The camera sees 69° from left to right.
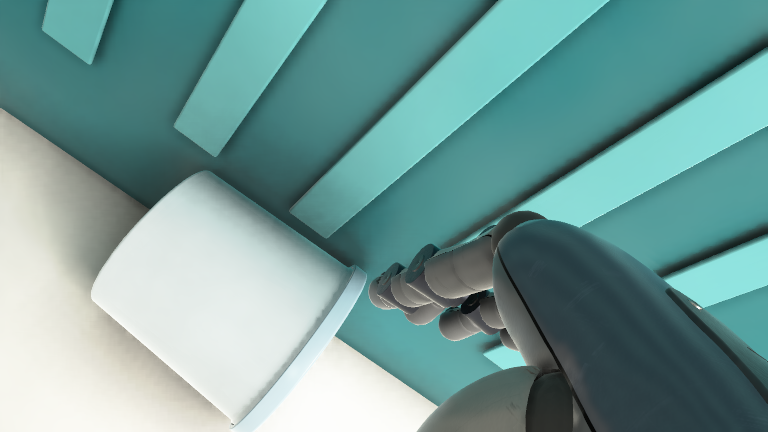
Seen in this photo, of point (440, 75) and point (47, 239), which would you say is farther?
point (47, 239)

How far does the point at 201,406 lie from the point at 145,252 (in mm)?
115

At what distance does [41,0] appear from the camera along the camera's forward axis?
277mm

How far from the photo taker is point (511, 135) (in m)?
0.25

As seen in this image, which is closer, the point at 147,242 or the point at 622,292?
the point at 622,292

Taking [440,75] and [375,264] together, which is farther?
[375,264]

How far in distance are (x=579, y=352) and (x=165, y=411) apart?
29.0 centimetres

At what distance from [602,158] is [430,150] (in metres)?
0.08

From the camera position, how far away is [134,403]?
0.31m

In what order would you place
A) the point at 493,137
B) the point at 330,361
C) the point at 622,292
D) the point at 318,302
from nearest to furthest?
1. the point at 622,292
2. the point at 493,137
3. the point at 318,302
4. the point at 330,361

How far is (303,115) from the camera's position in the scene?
0.28 m

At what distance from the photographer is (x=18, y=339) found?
0.29 m

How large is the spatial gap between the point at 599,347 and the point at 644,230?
0.643 feet

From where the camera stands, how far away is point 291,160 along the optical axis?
0.990ft

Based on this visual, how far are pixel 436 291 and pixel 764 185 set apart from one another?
0.16 m

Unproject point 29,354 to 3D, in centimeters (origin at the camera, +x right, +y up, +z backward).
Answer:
(-18.7, -7.3, -29.3)

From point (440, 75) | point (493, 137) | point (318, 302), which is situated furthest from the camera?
point (318, 302)

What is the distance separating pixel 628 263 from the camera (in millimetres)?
114

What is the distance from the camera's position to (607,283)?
0.10 metres

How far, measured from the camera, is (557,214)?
266mm

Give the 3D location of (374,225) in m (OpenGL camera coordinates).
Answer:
(-0.005, -0.005, -0.317)

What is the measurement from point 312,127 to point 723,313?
0.23 metres

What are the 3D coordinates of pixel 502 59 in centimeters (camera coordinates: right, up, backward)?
(4.7, 6.2, -22.1)
